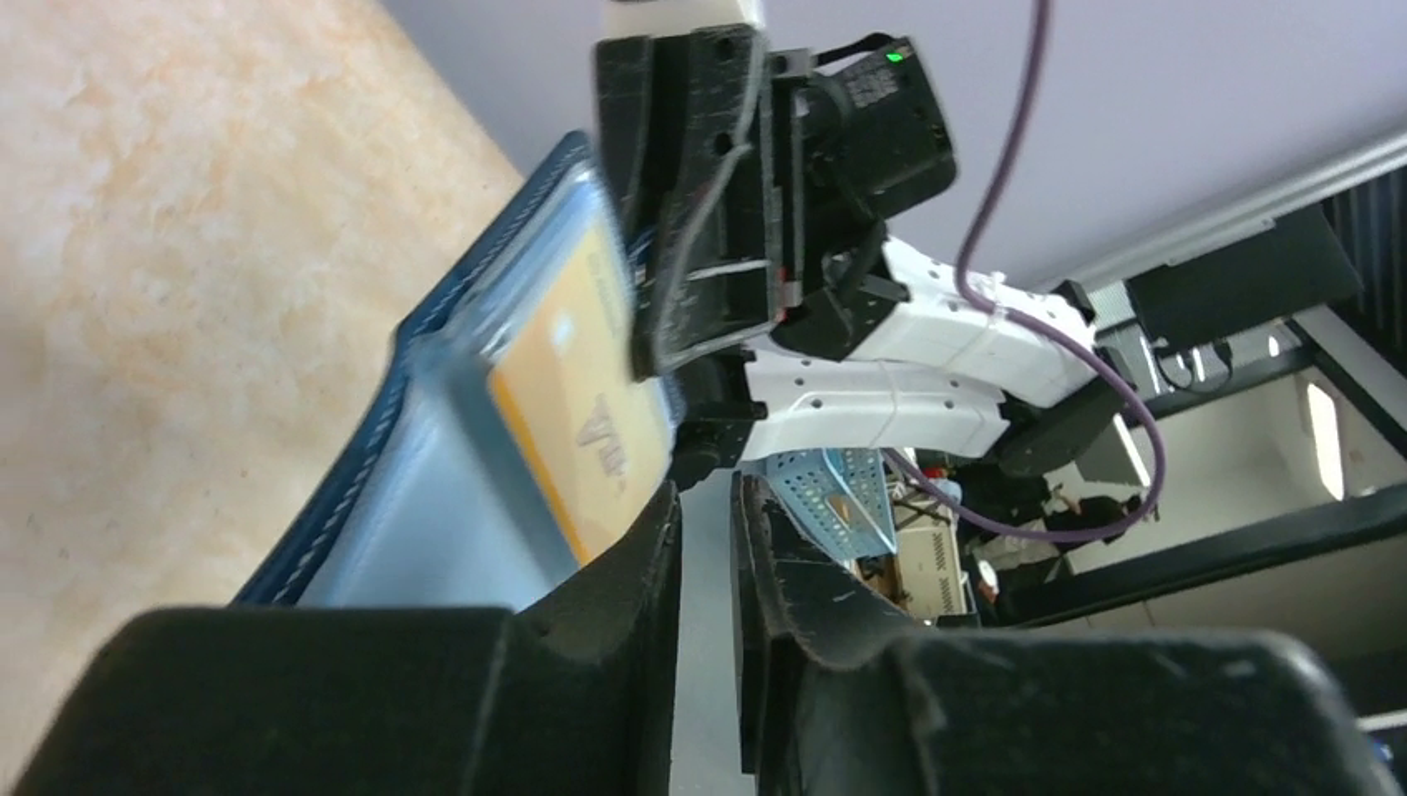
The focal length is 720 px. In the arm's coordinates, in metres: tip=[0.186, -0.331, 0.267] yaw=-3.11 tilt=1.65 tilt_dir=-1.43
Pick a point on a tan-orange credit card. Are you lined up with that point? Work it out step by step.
Tan-orange credit card: pixel (583, 415)
Going straight down, the gripper lands at: (114, 768)
Gap right in the picture ≈ -0.019 m (measured parallel to the ground, though from here the point appears right of the landing spot)
Gap up in the picture ≈ 0.022 m
Picture right, in the arm's axes = (cos(yaw), sin(yaw)) = (cos(-3.11), sin(-3.11)) = (-1.000, -0.032)
Picture up, in the arm's axes = (-sin(yaw), cos(yaw)) = (0.032, -1.000)
Move = gap right · picture right + gap up · picture up = -0.019 · (-1.000, -0.032) + 0.022 · (0.032, -1.000) = (0.020, -0.021) m
New position = tip + move = (0.186, -0.331) + (0.020, -0.021) = (0.206, -0.352) m
Distance to move = √(0.020² + (-0.021)²) = 0.029 m
Lined up (within 0.02 m)? 0.029 ≥ 0.02, so no
